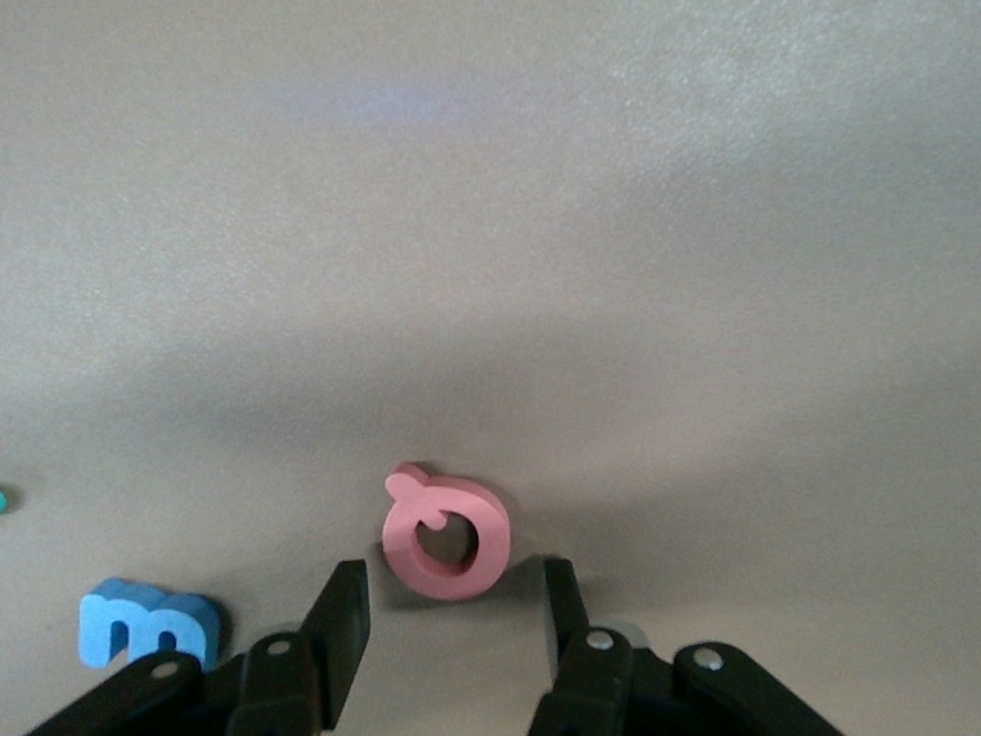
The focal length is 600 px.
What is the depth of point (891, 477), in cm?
14.8
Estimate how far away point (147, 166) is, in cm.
14.4
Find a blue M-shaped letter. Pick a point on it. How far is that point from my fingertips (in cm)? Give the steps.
Where the fingertips would meet: pixel (454, 586), depth ≈ 16.4 cm
Blue M-shaped letter: pixel (124, 614), depth ≈ 16.1 cm
Ahead = object depth - fingertip depth = 16.1 - 16.4 = -0.3 cm
Right of the fingertips ≈ -9.0 cm
Down from the fingertips ≈ 0.7 cm
Straight-line distance = √(ahead² + right² + down²) = √((-0.3)² + (-9.0)² + 0.7²) = 9.0 cm
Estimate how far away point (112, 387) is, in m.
0.16
